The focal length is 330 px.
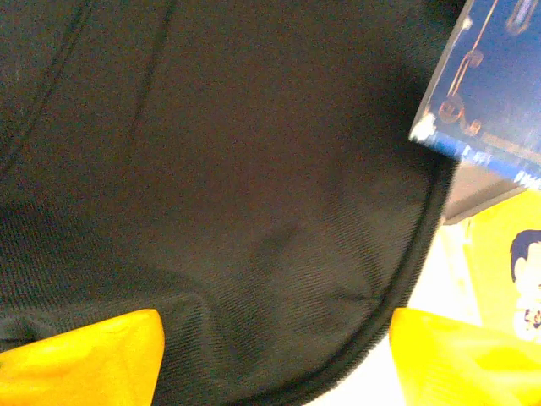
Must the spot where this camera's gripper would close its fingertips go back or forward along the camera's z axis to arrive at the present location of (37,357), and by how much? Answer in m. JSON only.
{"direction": "back", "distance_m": 0.026}

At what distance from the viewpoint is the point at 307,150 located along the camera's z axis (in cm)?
18.1

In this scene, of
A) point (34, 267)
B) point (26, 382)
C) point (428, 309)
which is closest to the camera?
point (26, 382)

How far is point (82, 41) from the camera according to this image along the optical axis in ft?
0.48

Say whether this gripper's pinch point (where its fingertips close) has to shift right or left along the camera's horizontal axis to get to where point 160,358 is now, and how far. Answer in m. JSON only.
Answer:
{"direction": "left", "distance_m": 0.033}

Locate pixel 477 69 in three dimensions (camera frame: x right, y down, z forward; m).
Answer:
(0.083, -0.053, 0.132)

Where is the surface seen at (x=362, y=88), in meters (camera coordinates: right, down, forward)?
(0.053, -0.066, 0.192)

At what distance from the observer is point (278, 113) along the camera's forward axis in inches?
6.93

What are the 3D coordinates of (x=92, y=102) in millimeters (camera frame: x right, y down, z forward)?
(-80, -45, 148)

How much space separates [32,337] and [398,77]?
21.9 cm

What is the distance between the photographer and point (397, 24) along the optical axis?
201 millimetres

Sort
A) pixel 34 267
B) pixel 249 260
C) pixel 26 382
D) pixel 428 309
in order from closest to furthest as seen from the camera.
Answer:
pixel 26 382
pixel 34 267
pixel 249 260
pixel 428 309

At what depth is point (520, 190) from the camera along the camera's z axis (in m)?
0.24

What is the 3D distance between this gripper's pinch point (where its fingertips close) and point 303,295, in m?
0.07

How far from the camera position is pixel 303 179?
18.0 centimetres

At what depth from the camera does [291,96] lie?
0.18 metres

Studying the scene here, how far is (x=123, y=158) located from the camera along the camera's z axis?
152 millimetres

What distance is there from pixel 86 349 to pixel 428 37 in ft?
0.78

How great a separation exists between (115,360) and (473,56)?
16.1 cm

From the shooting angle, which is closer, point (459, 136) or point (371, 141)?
point (459, 136)

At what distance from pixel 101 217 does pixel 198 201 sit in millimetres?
43

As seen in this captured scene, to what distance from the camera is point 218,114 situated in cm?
16.6

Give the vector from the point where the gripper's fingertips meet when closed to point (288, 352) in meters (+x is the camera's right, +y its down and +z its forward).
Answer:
(0.007, 0.034, 0.059)

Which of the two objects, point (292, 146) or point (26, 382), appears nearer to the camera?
point (26, 382)

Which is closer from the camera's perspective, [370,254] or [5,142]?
[5,142]

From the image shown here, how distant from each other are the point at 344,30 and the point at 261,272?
14.4 cm

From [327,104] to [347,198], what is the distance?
5.4 cm
